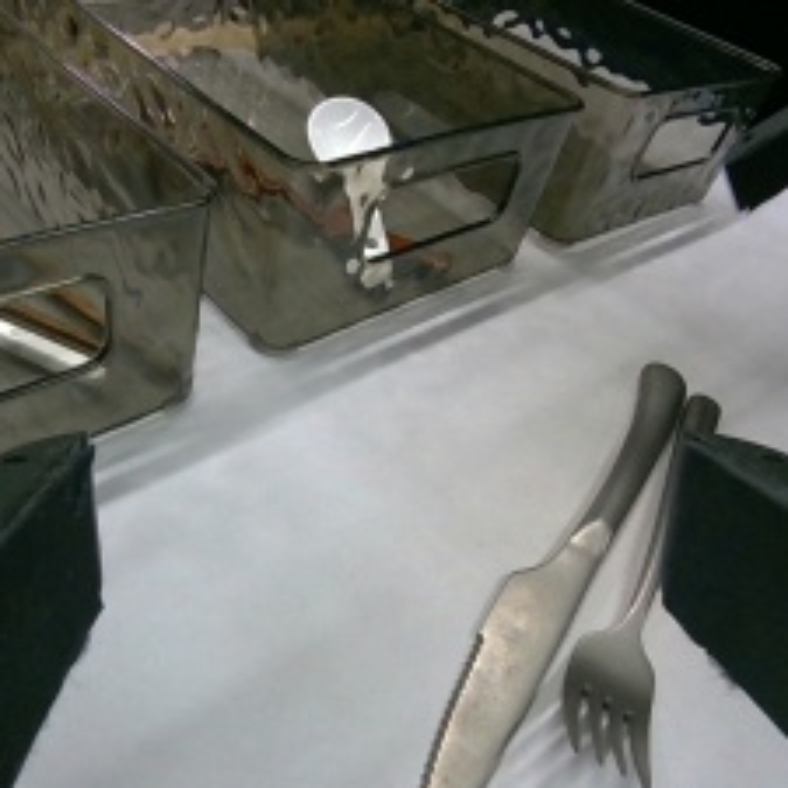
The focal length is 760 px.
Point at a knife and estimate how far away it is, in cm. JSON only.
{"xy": [537, 604], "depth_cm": 22.1}
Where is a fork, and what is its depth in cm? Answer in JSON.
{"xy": [607, 674], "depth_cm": 20.7}
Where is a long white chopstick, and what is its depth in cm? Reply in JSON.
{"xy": [15, 341], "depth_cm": 24.7}
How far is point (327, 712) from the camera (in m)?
0.188
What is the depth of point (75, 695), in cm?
18.0
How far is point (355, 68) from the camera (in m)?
0.405
